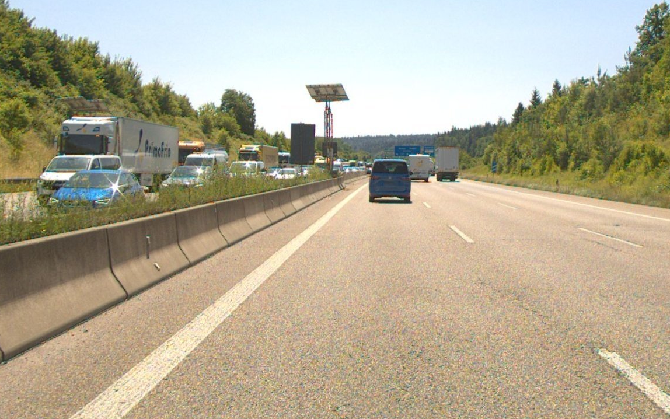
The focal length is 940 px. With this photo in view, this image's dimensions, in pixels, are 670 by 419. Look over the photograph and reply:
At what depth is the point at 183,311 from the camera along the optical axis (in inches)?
393

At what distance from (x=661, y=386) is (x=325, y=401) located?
2.39 metres

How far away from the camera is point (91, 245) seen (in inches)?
404

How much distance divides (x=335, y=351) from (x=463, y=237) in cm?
1257

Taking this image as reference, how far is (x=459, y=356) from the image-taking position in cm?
762

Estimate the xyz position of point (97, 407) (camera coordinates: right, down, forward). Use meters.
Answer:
(-1.46, 1.17, 6.03)

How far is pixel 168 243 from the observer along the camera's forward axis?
13.6 meters

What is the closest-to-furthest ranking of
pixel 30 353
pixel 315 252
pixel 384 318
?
pixel 30 353 → pixel 384 318 → pixel 315 252

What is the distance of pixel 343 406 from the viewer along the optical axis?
6.05 metres

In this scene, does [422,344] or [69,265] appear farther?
[69,265]

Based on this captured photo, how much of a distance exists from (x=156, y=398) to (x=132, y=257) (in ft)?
18.6

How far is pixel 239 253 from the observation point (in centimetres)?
1629

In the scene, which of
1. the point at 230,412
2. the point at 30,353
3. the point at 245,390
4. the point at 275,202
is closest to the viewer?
the point at 230,412

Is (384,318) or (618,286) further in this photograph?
(618,286)

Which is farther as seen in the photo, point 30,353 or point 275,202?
point 275,202

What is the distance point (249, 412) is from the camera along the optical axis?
600 cm

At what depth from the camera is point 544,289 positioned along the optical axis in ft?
38.7

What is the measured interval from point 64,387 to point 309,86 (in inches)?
2432

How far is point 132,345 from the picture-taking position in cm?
805

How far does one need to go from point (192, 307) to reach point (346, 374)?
3.59 m

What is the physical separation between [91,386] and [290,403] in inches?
57.8

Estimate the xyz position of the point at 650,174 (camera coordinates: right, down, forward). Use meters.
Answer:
(19.98, -2.09, 58.46)

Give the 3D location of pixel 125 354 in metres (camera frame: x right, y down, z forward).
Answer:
(-1.67, 1.10, 7.73)
